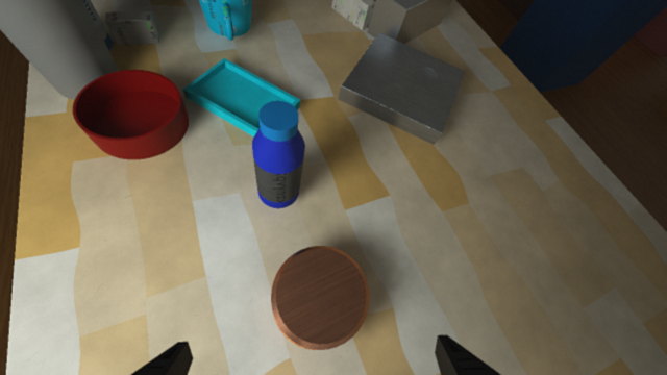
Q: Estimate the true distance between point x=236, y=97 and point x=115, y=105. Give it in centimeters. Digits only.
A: 13
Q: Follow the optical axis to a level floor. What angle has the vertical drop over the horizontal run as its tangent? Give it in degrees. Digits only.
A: 60
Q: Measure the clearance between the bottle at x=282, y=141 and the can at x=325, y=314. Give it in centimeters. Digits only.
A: 6
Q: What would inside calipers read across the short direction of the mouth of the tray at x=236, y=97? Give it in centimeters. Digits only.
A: 7
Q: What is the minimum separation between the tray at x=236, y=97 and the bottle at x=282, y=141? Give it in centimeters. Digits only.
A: 4
